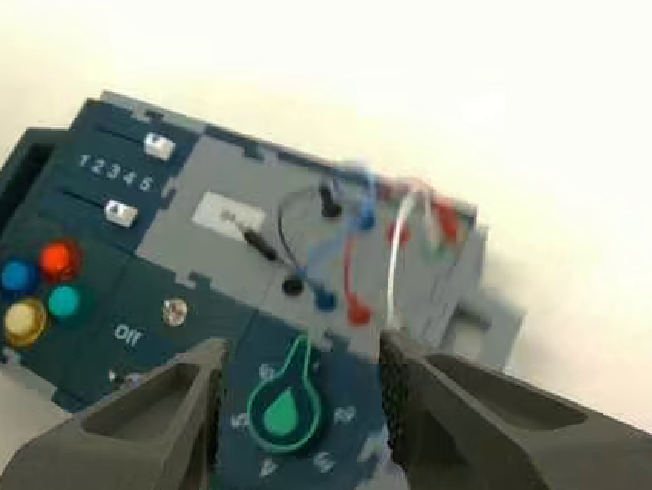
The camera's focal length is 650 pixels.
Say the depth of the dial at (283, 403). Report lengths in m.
0.361
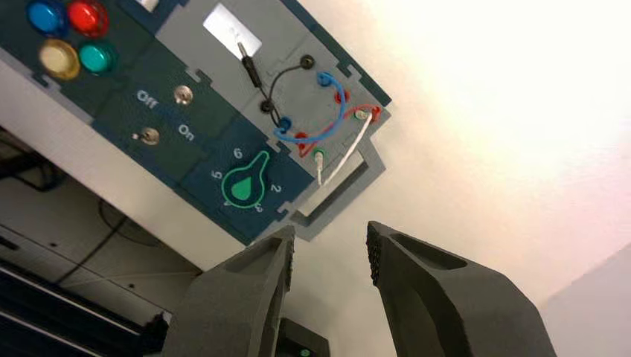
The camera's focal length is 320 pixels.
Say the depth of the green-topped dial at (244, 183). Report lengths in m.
0.307
